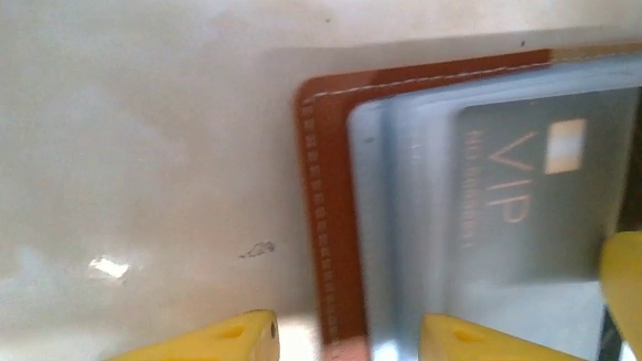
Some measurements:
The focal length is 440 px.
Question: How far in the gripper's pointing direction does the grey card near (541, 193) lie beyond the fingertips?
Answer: 0.5 inches

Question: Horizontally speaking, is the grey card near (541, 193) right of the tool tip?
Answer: Yes

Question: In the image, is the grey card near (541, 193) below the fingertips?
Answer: No

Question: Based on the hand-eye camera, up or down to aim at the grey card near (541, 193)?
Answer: Up

